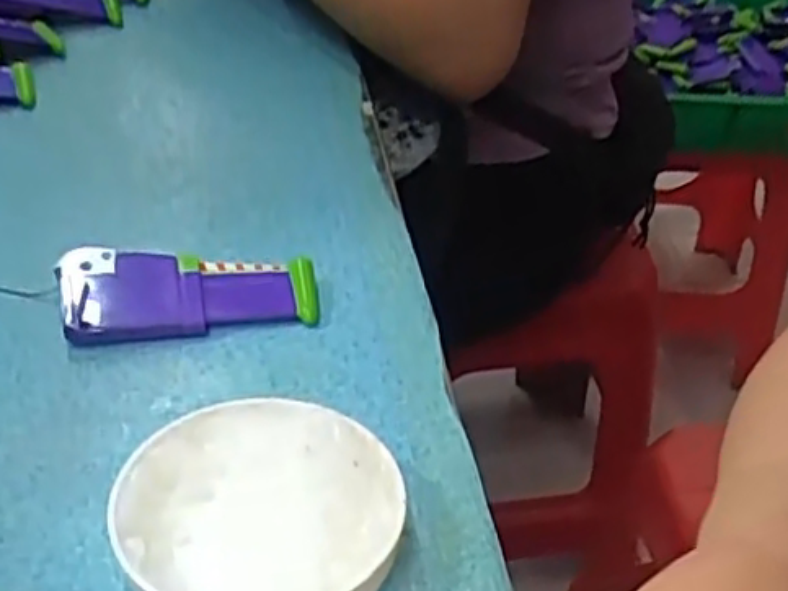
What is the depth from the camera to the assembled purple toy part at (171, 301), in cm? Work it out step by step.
Edges: (58, 295), (319, 295)
Real size parallel to the image plane ~ 12.8 cm
Size in pixels = 319 - 58 = 261 px
Focal length ~ 970 px
Distance from the camera = focal length * real size / size in pixels = 970 * 12.8 / 261 = 47.6 cm
